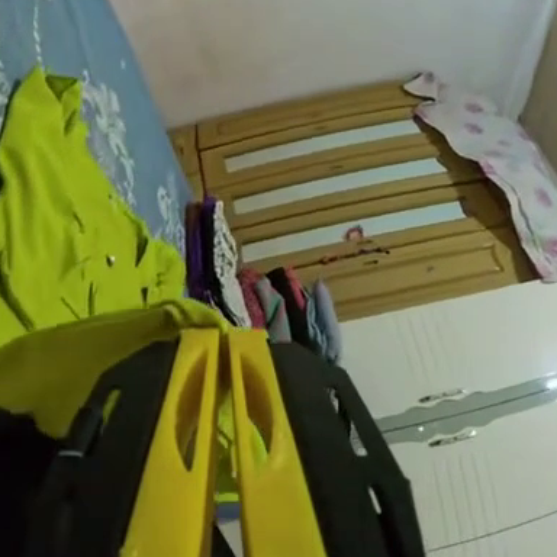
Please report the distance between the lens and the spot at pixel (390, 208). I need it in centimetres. 257.4 cm
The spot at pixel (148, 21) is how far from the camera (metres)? 2.348 m
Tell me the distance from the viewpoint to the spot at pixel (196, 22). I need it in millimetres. 2452 mm
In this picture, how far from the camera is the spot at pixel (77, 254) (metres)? 0.505 m
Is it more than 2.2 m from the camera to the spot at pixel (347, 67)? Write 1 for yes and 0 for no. 1
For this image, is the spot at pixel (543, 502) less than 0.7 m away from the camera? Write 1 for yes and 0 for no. 0
